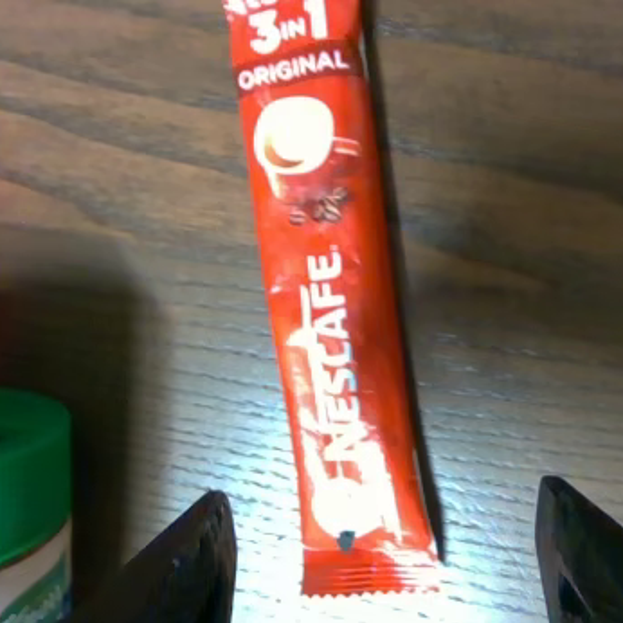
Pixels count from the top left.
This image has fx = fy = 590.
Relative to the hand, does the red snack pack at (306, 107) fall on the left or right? In the photo, the red snack pack at (306, 107) is found to the left of the gripper.
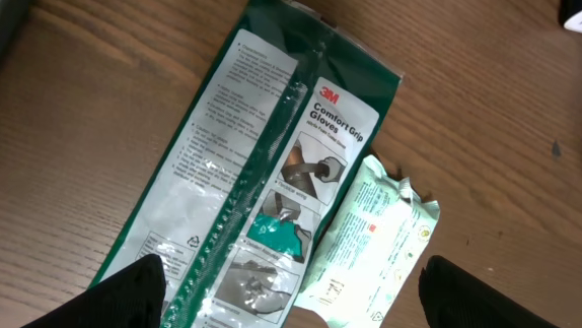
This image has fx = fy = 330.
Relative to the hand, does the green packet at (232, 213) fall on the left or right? In the photo, the green packet at (232, 213) is found to the left of the gripper.
